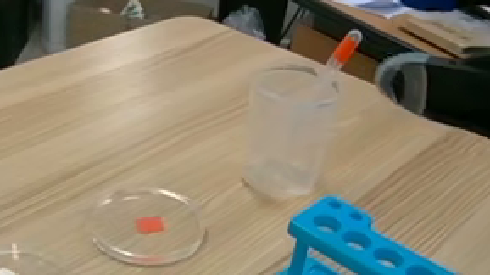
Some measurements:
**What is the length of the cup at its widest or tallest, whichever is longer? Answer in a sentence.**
Judging from the image, the cup is about 11.2 centimetres long.

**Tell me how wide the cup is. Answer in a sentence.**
The cup measures 6.6 centimetres across.

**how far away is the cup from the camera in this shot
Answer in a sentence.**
The range from the camera to the cup is 52.4 centimetres.

